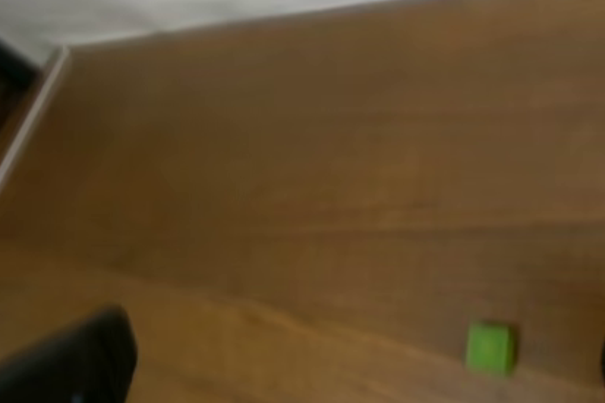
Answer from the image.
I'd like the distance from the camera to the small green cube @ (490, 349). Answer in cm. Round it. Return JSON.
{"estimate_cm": 33}
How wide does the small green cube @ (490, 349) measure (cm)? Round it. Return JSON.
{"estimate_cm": 3}
